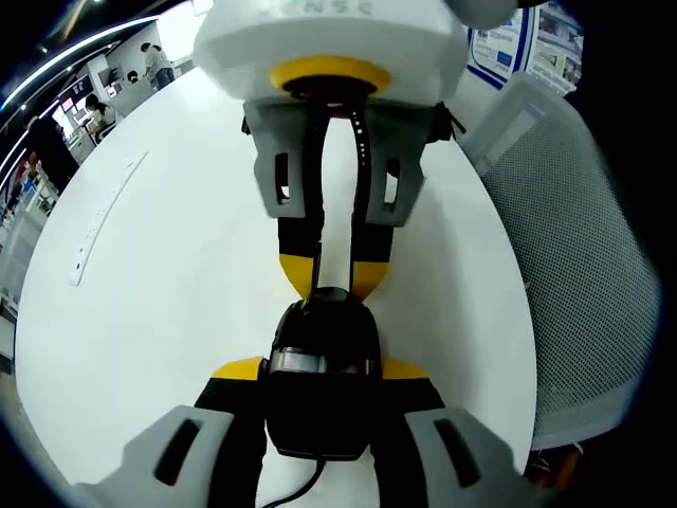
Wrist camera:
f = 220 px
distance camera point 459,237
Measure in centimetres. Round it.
About 20 centimetres

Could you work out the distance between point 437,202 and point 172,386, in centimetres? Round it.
About 31 centimetres

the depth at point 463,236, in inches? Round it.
About 8 inches

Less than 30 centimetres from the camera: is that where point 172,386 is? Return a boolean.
True

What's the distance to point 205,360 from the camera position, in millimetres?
About 140 millimetres

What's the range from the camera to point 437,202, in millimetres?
About 217 millimetres

